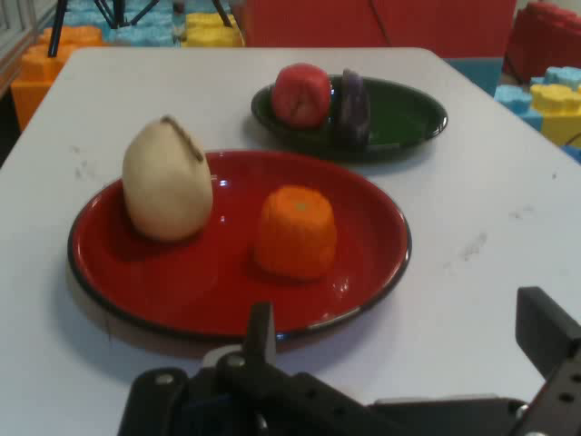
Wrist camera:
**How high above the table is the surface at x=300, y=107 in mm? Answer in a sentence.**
The surface at x=300, y=107 is 29 millimeters above the table.

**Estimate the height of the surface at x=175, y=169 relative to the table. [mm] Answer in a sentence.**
The surface at x=175, y=169 is 67 millimeters above the table.

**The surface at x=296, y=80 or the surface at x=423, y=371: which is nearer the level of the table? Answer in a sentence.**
The one that's lower is the surface at x=423, y=371.

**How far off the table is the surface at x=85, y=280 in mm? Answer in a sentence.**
Relative to the table, the height of the surface at x=85, y=280 is 32 millimeters.

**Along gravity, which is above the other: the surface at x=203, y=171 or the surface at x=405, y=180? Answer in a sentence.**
Of the surface at x=203, y=171 and the surface at x=405, y=180, the surface at x=203, y=171 is higher.

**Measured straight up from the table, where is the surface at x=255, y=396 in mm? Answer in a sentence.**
The surface at x=255, y=396 is 161 millimeters above the table.

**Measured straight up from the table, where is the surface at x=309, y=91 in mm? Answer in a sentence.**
The surface at x=309, y=91 is 49 millimeters above the table.

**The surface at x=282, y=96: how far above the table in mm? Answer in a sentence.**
Relative to the table, the height of the surface at x=282, y=96 is 40 millimeters.

